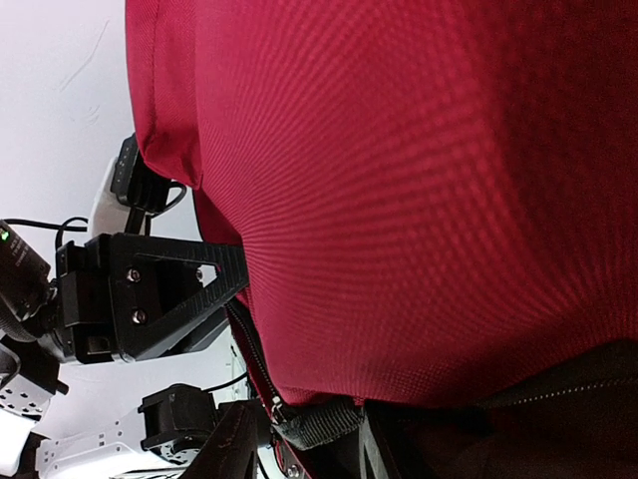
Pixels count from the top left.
Question: Next, the distance between the zipper near [254, 359] and point [12, 274]. Give it in inches. Leave out the unit.
Answer: 6.7

Question: Work out how far the zipper near [254, 359] is from the camera's viewpoint. Give it in inches. Leave out the unit.
Answer: 5.7

Question: What depth does the camera see point [116, 382] at in inches? Leave out the unit.
Answer: 19.0

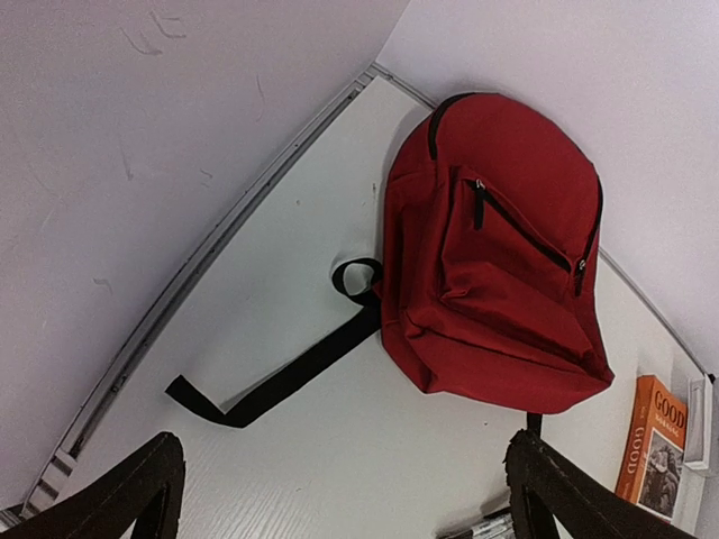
Question: Next, the distance between point [375, 112] and point [210, 261]. Give it in inches. Leave out the unit.
Answer: 12.1

Question: Work out how far the black strap near [281, 375] is from the camera's viewpoint. Give it in inches. Leave out the unit.
Answer: 13.2

Question: What depth does the camera see the student bag near [494, 247] at in inches? Leave out the unit.
Answer: 15.5

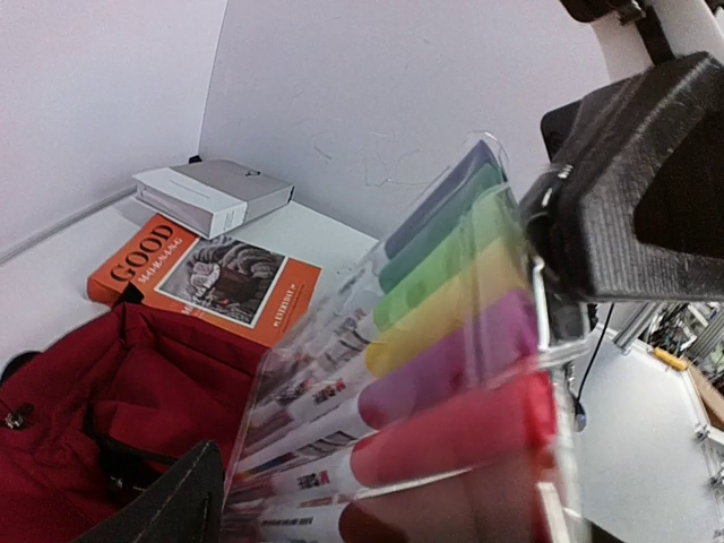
Question: Next, the distance between point [655, 375] and point [279, 170]. Give it in inches. Leave out the unit.
Answer: 37.5

Question: Work out how far point [32, 180] is from the camera's viewpoint. Give it in inches. Leave out the unit.
Answer: 17.3

Question: What depth does the camera see point [279, 170] at in inches? Leave out the unit.
Answer: 31.3

